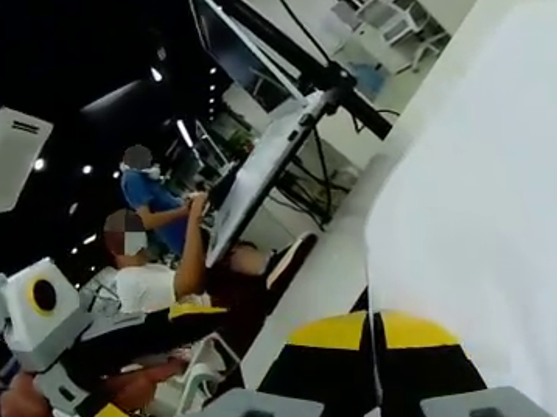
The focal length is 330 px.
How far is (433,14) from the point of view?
7.104 ft

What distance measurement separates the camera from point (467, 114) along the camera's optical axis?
0.31 meters

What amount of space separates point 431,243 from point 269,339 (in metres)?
0.27

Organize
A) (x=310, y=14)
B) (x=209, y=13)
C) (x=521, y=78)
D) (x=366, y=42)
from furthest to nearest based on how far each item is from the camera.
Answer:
(x=310, y=14), (x=366, y=42), (x=209, y=13), (x=521, y=78)

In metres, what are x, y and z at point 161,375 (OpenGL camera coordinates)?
(-0.105, -0.137, -0.237)

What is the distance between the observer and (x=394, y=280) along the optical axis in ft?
0.88

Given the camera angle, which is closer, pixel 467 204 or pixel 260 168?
pixel 467 204

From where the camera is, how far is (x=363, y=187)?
45.7cm

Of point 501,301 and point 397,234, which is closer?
point 501,301

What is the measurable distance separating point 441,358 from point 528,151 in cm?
20.8

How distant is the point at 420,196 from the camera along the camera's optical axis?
1.001ft

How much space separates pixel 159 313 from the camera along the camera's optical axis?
0.24 metres

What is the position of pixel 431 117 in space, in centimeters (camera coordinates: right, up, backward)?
(20.1, 12.1, -39.0)

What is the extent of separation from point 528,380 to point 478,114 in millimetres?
281

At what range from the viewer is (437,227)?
25.3 cm

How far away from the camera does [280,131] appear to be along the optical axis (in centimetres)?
47.8

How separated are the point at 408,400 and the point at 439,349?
0.02 meters

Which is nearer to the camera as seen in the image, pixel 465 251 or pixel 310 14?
pixel 465 251

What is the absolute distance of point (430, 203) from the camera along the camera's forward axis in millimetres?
284

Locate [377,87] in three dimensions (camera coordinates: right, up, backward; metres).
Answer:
(1.150, 1.452, -3.632)

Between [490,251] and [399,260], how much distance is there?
0.10m

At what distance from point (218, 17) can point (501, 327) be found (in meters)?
0.44

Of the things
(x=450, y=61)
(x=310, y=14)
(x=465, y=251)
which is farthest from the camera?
(x=310, y=14)
